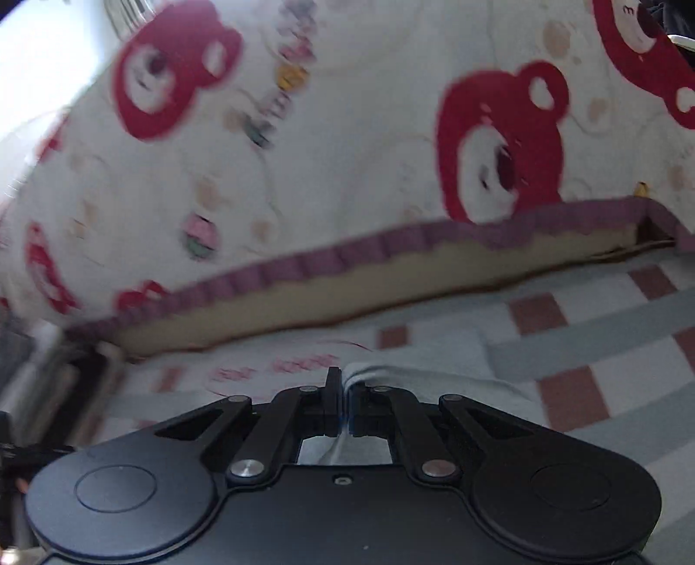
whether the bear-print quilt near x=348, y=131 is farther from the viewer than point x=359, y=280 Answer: Nope
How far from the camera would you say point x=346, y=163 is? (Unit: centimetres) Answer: 35.5
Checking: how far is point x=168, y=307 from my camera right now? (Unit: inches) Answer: 21.5
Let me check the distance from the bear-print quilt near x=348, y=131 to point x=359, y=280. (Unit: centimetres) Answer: 20.7
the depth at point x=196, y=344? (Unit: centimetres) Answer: 60.1
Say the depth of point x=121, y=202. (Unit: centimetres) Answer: 42.1
